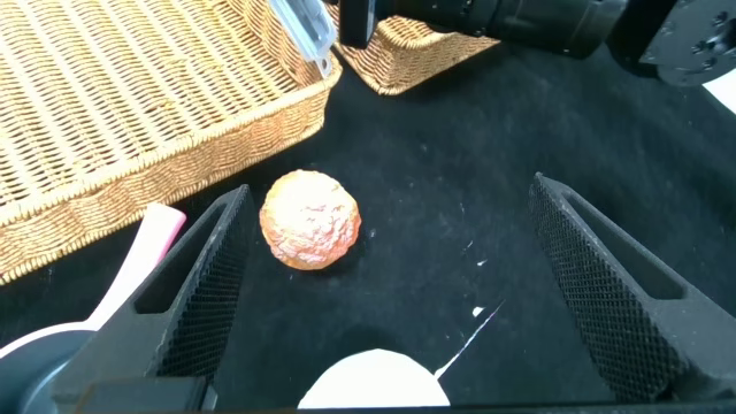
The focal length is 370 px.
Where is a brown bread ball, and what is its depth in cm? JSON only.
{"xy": [311, 216], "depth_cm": 25.5}
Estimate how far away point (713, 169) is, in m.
0.508
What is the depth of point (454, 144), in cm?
39.7
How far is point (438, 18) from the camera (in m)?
0.211
